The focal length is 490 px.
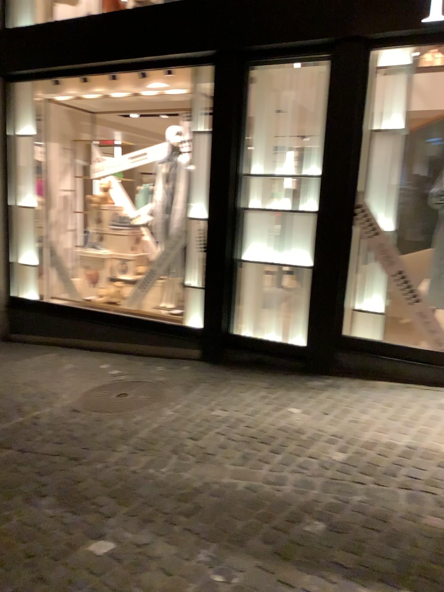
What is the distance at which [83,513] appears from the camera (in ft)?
7.50

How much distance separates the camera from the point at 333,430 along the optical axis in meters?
3.12

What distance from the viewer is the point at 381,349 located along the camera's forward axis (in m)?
4.03

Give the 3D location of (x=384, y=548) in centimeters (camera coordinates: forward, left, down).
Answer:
(200, -66, 105)

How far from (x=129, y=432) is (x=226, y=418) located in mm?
658

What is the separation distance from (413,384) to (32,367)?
3.38m

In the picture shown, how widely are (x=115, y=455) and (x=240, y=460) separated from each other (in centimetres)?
74

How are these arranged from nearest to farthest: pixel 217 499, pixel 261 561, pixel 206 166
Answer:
pixel 261 561, pixel 217 499, pixel 206 166

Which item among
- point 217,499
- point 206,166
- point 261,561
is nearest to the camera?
point 261,561

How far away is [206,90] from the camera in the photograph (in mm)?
4289

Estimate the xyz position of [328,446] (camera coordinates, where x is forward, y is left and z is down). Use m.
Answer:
(2.92, -0.64, 0.93)

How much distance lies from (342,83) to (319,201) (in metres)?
0.91

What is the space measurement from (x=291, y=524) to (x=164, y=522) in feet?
1.86

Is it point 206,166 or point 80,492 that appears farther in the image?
point 206,166

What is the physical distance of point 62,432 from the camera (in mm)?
3258

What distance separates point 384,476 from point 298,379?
59.4 inches

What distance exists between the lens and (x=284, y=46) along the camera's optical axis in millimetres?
3859

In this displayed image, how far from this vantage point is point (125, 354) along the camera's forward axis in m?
4.93

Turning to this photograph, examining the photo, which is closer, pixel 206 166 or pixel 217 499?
pixel 217 499

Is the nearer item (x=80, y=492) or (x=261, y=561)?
(x=261, y=561)

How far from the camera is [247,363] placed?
443 centimetres

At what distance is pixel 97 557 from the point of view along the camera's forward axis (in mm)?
1975

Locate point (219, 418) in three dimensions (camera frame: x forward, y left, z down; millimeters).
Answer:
(3387, 10, 887)
